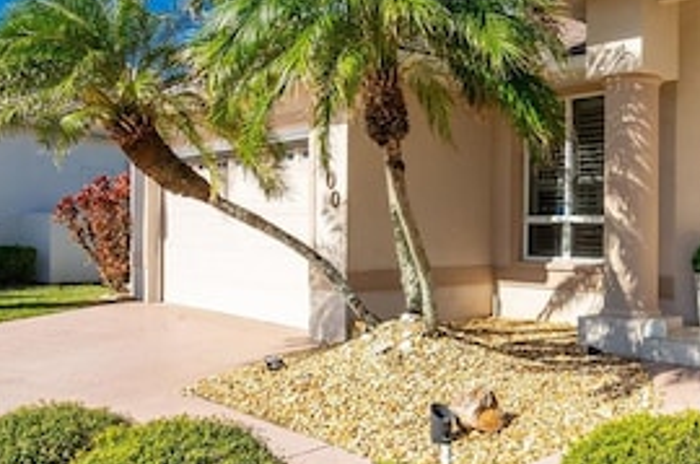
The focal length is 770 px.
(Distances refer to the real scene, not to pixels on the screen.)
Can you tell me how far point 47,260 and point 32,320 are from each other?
6489mm

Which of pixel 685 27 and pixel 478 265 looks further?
pixel 478 265

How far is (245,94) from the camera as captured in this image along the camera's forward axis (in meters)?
7.89

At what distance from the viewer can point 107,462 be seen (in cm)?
391

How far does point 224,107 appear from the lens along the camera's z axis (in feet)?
28.1

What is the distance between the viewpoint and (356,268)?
437 inches

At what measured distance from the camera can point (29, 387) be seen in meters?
9.59

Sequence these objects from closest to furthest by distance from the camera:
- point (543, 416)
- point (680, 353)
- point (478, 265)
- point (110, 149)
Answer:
point (543, 416) < point (680, 353) < point (478, 265) < point (110, 149)

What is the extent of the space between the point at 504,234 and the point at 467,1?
5.79 m

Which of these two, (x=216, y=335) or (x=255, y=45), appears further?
(x=216, y=335)

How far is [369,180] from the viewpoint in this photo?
36.8 ft

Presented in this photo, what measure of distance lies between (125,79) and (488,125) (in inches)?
229

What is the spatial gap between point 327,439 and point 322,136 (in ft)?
10.0

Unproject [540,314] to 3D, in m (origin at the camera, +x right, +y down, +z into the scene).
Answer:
(2.98, 1.28, 11.70)

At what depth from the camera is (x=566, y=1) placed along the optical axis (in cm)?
963

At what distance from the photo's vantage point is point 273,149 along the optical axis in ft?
37.6

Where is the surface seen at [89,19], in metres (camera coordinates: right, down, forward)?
(-2.67, -2.28, 8.64)

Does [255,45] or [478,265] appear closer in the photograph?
[255,45]

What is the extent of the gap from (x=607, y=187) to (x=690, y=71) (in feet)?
7.39

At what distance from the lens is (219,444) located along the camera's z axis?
4084mm

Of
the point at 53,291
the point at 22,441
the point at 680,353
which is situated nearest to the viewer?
the point at 22,441

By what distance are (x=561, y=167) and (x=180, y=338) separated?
631cm

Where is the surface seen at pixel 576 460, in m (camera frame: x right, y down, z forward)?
(1.09, 1.09, 3.62)
